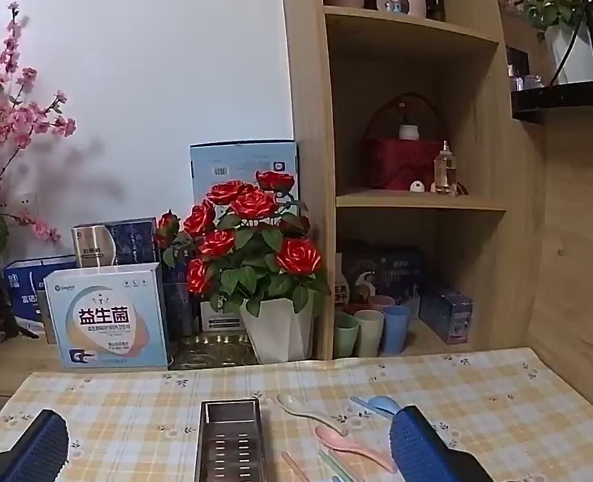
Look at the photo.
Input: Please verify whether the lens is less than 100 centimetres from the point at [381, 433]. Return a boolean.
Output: true
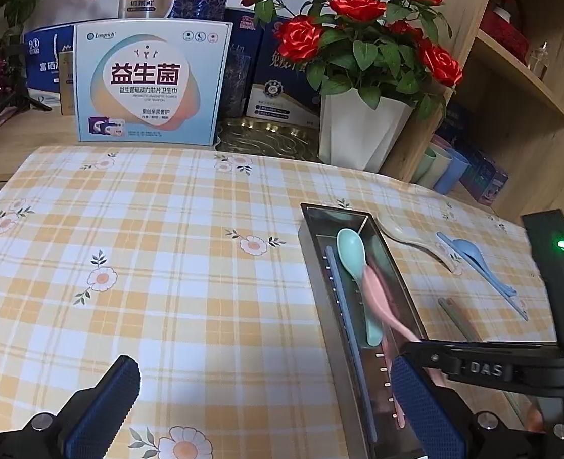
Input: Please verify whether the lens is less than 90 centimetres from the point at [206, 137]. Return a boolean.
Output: true
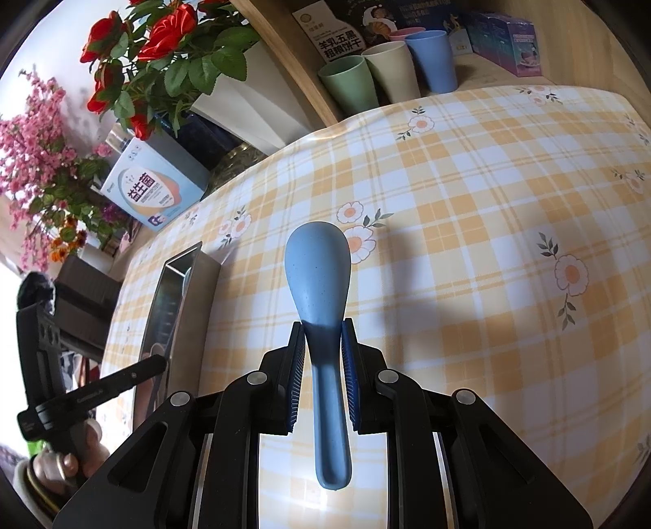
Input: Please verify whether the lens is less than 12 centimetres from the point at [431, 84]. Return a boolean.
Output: false
